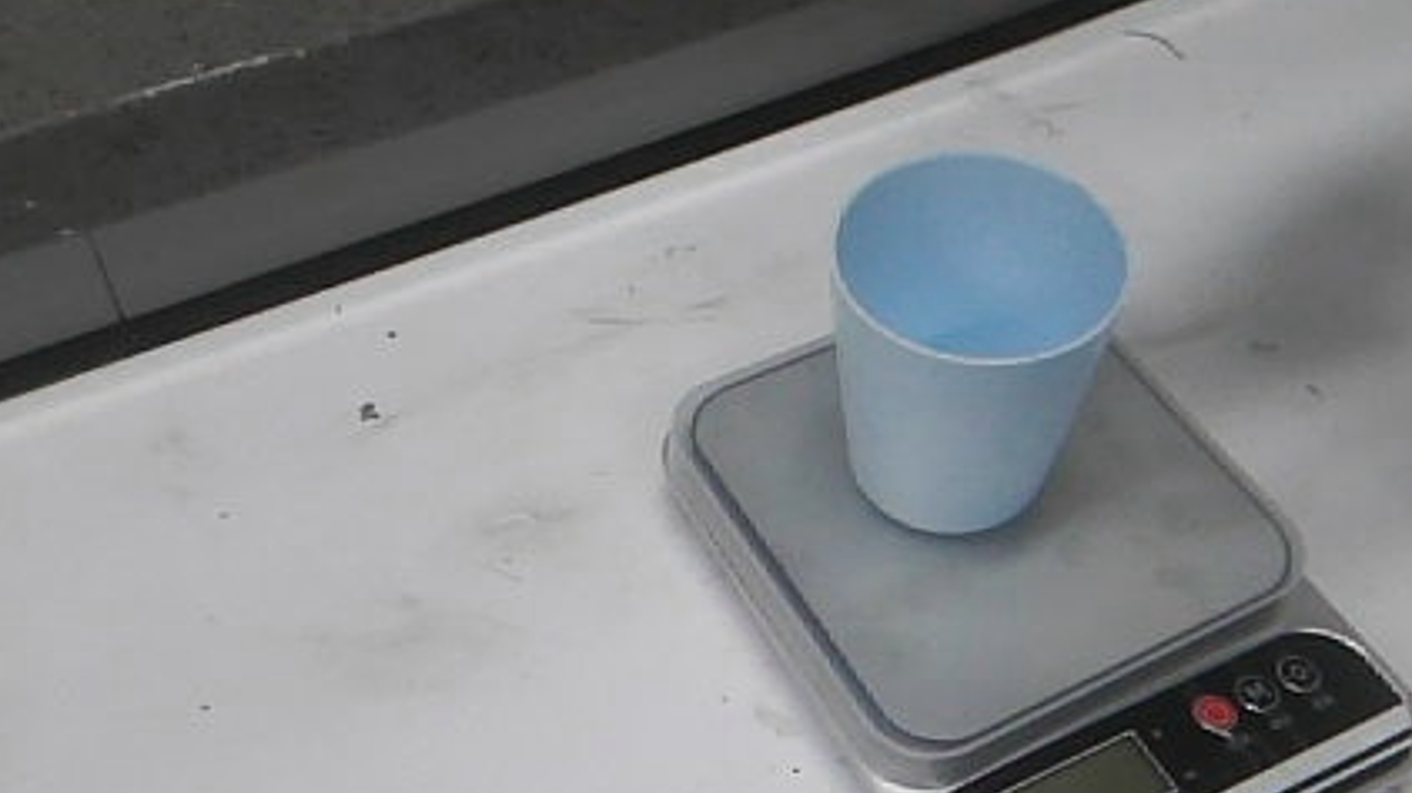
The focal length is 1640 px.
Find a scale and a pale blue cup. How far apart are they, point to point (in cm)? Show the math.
Scale: at (1092, 677), depth ≈ 43.5 cm
Pale blue cup: at (982, 266), depth ≈ 43.9 cm
Offset across the image ≈ 11.4 cm
Depth offset = 43.9 - 43.5 = 0.4 cm
Total distance = √(offset across the image² + depth offset²) = √(11.4² + 0.4²) = 11.4 cm
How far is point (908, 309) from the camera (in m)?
0.44
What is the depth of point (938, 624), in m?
0.44
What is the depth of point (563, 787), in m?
0.45
